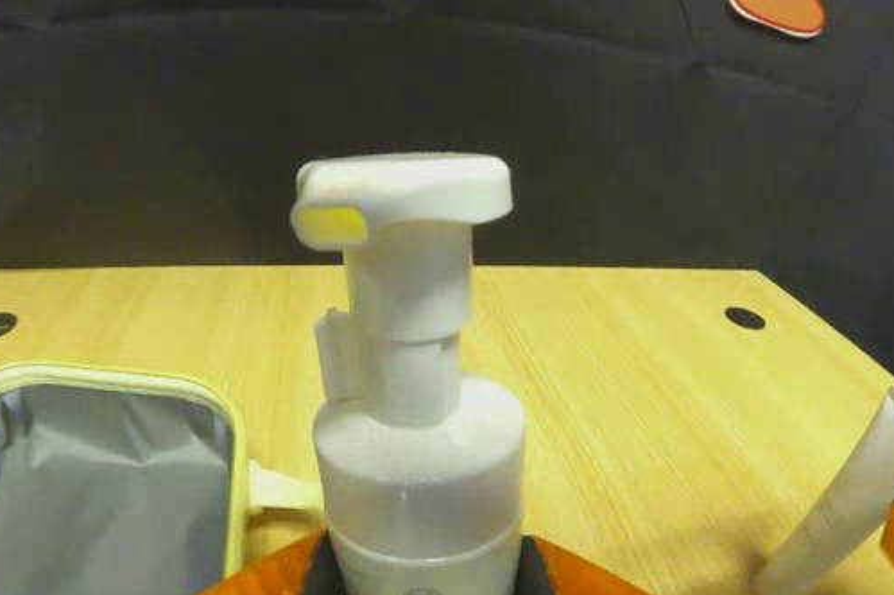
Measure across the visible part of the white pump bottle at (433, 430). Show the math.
Real size: about 4.1 cm
Edge pixels: (314, 439), (525, 424)
Size in the image = sqrt((525 - 314)^2 + (439 - 424)^2) = 212 px
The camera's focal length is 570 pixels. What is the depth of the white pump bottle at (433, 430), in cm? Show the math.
Depth = focal length * real size / size in the image = 570 * 4.1 / 212 = 11.0 cm
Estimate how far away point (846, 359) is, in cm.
55.2
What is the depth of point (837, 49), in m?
0.489
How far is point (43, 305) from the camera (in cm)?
55.5
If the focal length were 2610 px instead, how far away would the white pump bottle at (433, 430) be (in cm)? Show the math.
Depth = focal length * real size / size in the image = 2610 * 4.1 / 212 = 50.5 cm
